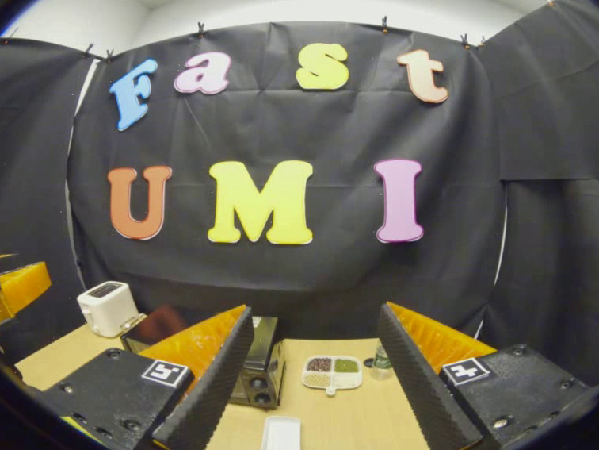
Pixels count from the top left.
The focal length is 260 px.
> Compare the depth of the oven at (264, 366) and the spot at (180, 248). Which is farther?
spot at (180, 248)
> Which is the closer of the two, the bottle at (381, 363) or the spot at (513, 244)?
bottle at (381, 363)
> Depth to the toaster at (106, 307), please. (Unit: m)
0.608
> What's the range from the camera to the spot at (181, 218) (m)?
0.816
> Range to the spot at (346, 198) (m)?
0.776
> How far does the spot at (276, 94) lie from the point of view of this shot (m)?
0.757
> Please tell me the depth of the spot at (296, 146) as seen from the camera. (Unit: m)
0.777
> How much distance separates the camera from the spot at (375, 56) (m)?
0.712
